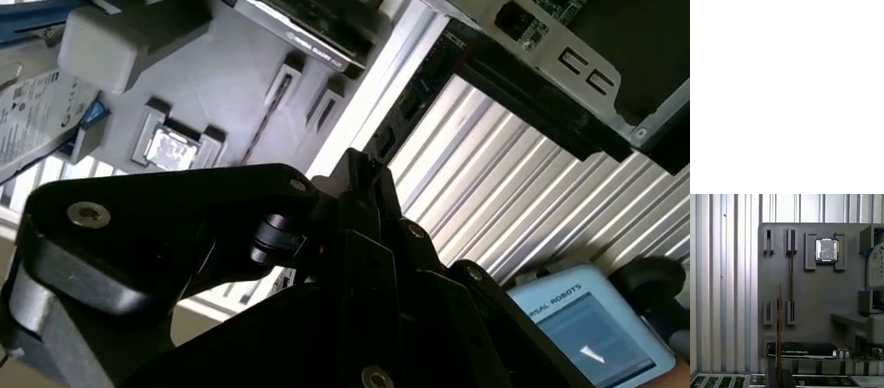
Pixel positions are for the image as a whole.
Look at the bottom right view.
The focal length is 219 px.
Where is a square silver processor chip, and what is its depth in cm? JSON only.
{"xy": [826, 250], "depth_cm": 33.1}
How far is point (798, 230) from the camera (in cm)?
33.9
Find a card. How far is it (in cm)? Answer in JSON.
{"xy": [807, 351], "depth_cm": 27.9}
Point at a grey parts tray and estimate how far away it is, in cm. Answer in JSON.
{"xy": [807, 306], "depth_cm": 34.7}
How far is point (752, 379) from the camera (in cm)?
32.9
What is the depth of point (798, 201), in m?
0.342
